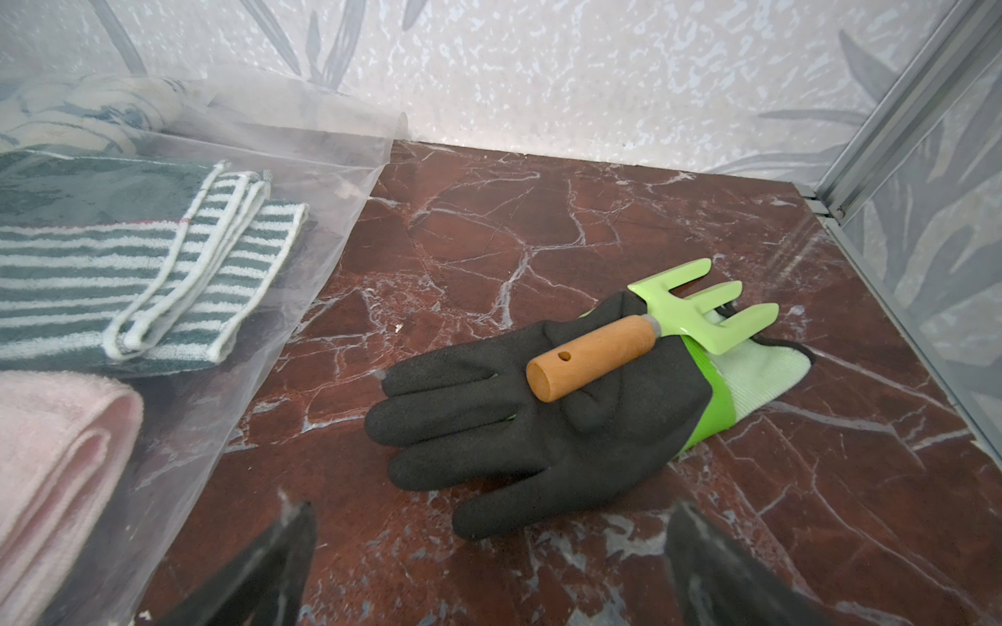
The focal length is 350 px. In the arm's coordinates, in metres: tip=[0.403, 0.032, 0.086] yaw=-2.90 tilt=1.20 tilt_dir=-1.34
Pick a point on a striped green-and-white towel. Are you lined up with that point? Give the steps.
Striped green-and-white towel: at (144, 251)
Going straight down, the gripper lands at: (487, 569)
Gap right in the picture ≈ -0.225 m
Gap up in the picture ≈ 0.155 m
Picture right, in the arm's axes = (cos(yaw), sin(yaw)) = (cos(-2.90), sin(-2.90)) = (-0.971, -0.239)
Picture up, in the arm's axes = (-sin(yaw), cos(yaw)) = (0.239, -0.971)
Move = gap right × picture right + gap up × picture up = -0.225 × (-0.971, -0.239) + 0.155 × (0.239, -0.971) = (0.256, -0.097) m
Target = tip + move = (0.403, 0.032) + (0.256, -0.097) = (0.659, -0.065) m
Length of the move = √(0.256² + (-0.097)²) = 0.274 m
Lined up (within 0.02 m)? 0.274 ≥ 0.02, so no
